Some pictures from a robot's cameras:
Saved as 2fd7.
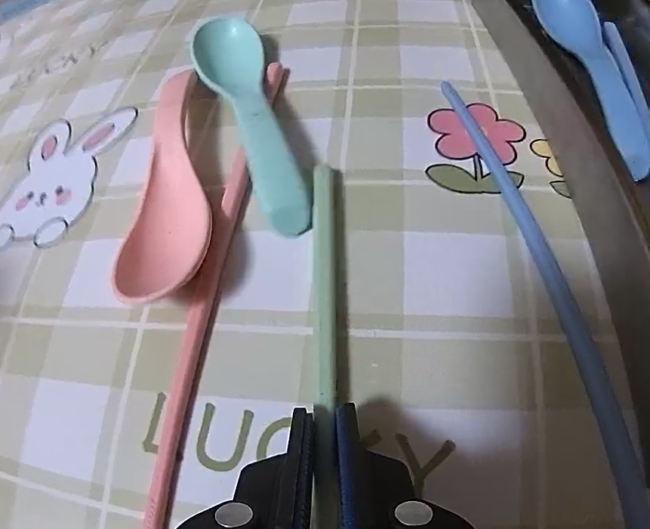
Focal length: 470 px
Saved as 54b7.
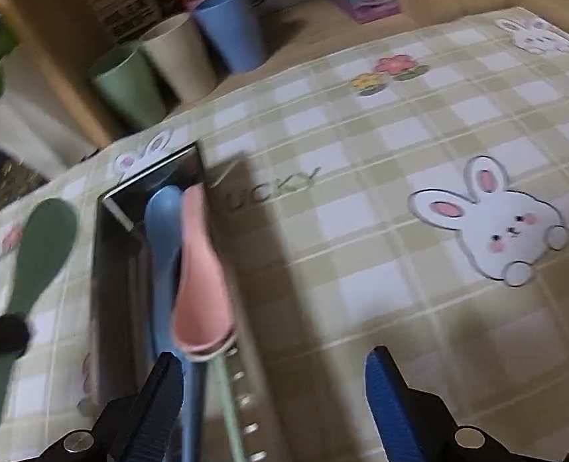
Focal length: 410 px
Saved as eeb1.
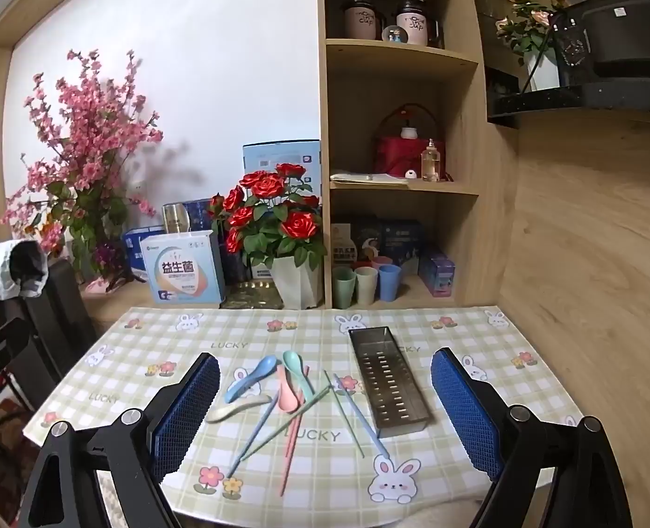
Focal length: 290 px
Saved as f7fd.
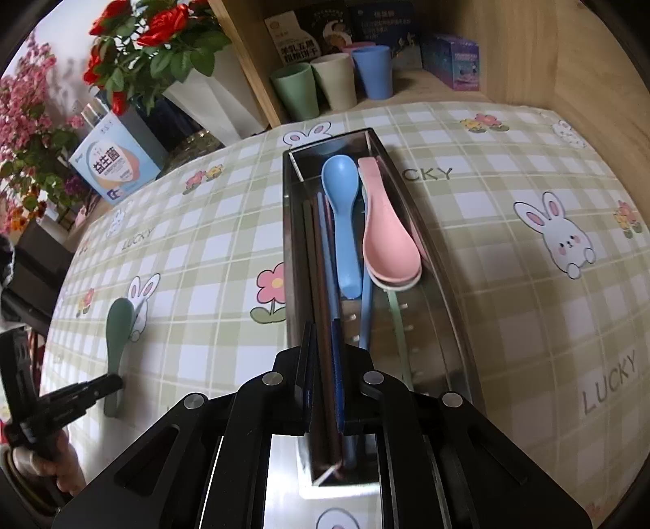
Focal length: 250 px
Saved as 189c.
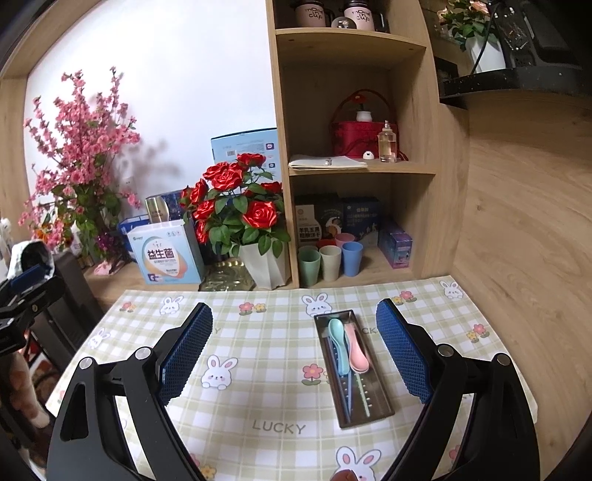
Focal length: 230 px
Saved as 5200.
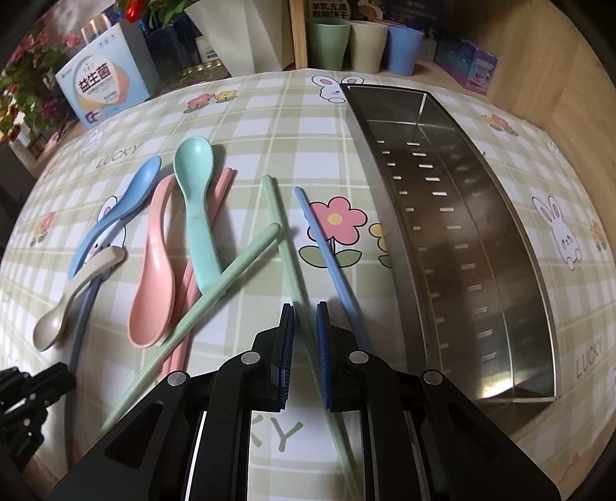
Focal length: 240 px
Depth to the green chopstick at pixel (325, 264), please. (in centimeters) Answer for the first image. ~15.4 cm
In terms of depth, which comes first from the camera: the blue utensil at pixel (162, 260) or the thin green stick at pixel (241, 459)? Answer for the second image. the thin green stick
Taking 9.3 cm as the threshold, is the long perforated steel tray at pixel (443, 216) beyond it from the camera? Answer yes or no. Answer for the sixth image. yes
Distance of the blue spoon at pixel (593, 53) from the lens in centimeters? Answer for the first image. ~18.4 cm
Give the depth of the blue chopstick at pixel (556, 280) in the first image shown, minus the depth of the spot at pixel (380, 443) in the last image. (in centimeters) 10.0 cm
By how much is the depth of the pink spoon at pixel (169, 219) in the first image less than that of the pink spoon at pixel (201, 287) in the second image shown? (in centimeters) 6.7 cm
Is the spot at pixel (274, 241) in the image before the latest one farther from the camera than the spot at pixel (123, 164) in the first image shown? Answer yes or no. yes
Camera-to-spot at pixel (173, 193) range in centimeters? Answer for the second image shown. ~30.4 cm
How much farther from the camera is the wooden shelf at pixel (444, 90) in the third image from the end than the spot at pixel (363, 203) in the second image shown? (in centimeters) 10.0 cm
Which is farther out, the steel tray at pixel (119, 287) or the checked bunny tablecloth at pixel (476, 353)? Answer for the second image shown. the steel tray
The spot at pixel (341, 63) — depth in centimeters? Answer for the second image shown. ~39.8 cm
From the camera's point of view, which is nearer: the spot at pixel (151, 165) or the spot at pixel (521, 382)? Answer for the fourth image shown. the spot at pixel (521, 382)
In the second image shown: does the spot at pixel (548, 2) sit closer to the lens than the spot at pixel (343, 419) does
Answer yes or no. no
